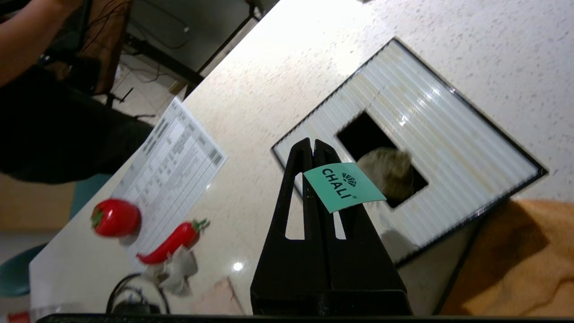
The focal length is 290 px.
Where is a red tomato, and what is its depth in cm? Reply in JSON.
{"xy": [115, 218], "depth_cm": 52.3}
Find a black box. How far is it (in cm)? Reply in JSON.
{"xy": [452, 147], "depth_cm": 18.4}
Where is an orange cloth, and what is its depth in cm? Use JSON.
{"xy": [516, 259], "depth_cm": 25.7}
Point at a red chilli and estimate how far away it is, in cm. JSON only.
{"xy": [172, 237], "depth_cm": 47.2}
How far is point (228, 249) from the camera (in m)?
0.446
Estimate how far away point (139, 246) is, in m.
0.552
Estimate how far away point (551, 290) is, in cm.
23.1
